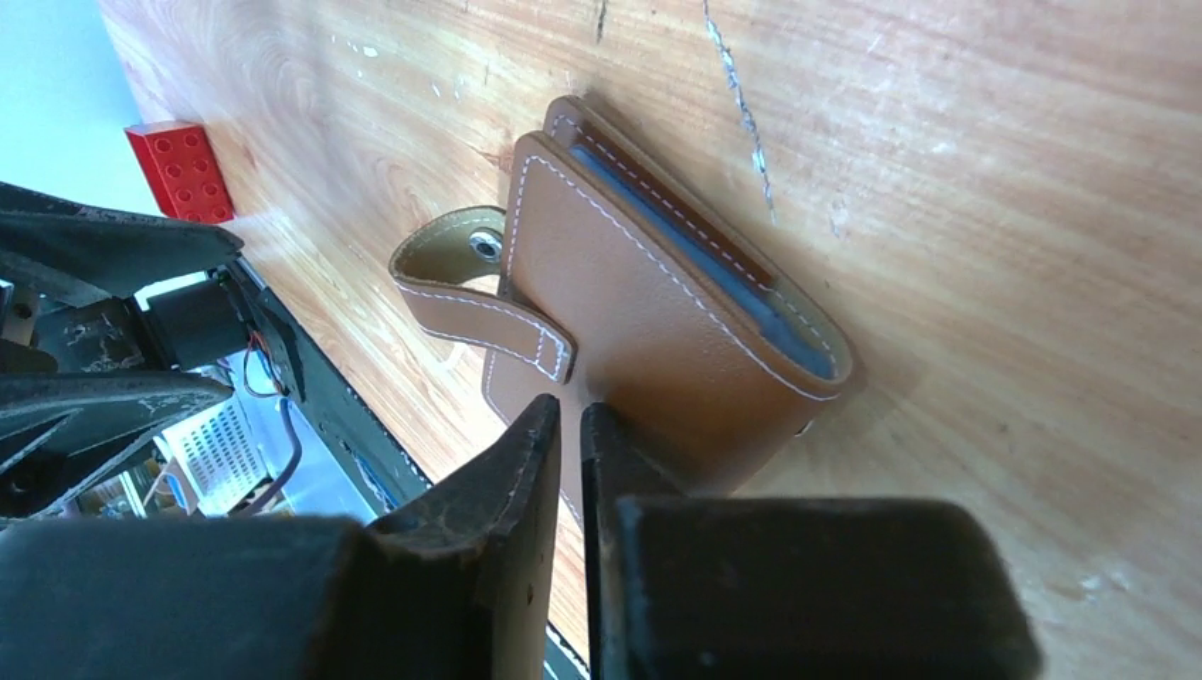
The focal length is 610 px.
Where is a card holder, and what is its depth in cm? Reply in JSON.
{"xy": [644, 318], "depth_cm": 11.5}
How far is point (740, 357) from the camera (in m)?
0.103
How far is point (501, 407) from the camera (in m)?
0.177
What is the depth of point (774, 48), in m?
0.092
